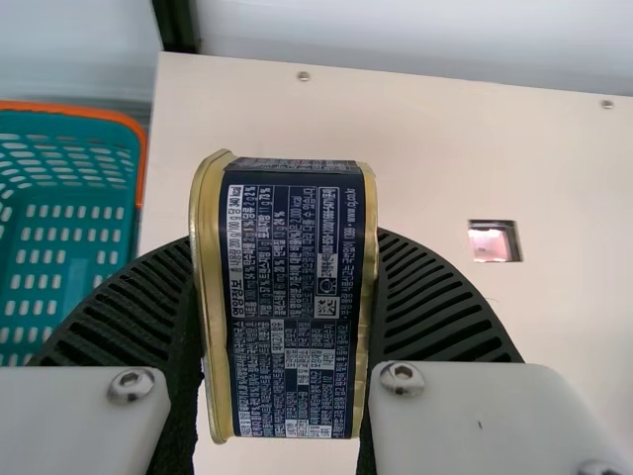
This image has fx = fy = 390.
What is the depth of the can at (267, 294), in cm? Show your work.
Physical span ≈ 4.6 cm
Edges: (199, 297), (373, 291)
Span in the image = √((373 − 199)² + (297 − 291)²) = 174 px
Distance = focal length × physical span / span in the image = 390 × 4.6 / 174 = 10.3 cm
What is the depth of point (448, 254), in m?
0.436
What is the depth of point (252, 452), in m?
0.342
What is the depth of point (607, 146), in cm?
52.6
